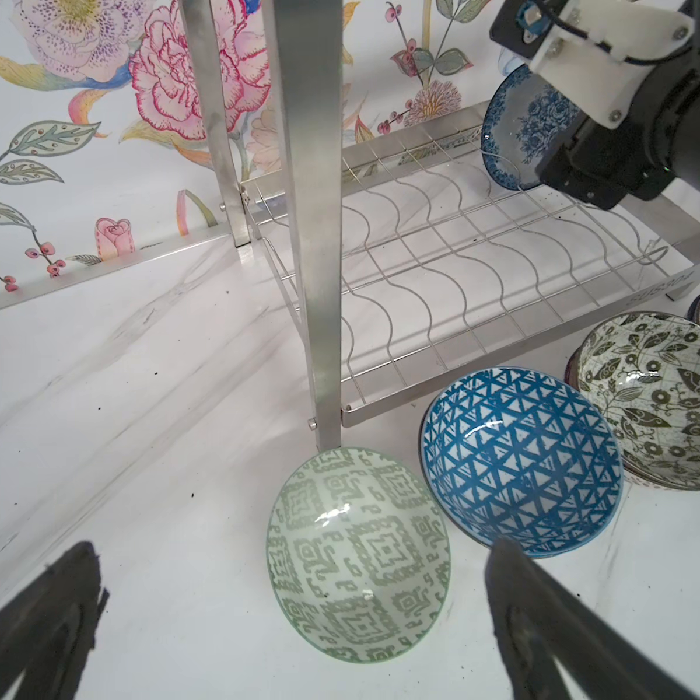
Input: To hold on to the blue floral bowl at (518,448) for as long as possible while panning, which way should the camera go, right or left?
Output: Right
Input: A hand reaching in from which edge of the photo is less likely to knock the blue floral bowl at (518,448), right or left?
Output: Left
